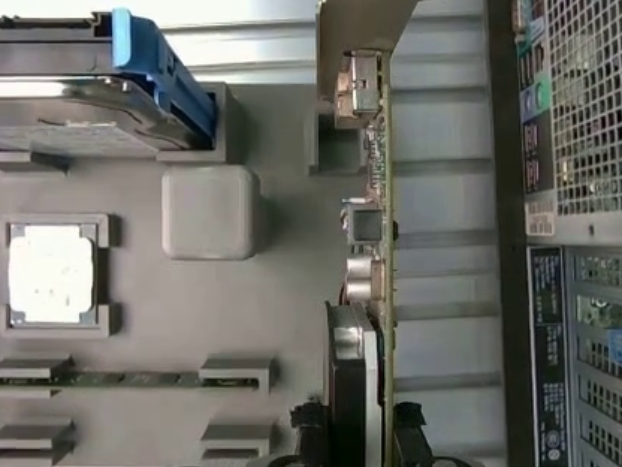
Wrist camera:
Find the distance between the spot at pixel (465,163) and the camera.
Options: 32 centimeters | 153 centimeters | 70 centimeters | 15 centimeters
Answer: 32 centimeters
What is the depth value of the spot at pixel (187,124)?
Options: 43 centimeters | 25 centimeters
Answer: 25 centimeters
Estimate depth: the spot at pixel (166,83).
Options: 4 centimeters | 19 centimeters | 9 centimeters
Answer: 19 centimeters
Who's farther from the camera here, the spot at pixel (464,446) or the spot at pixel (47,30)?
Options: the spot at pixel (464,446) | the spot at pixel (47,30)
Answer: the spot at pixel (464,446)
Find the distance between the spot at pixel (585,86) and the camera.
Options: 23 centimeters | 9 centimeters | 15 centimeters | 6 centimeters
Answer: 23 centimeters
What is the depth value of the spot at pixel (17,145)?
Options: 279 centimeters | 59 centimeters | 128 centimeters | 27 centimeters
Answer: 27 centimeters
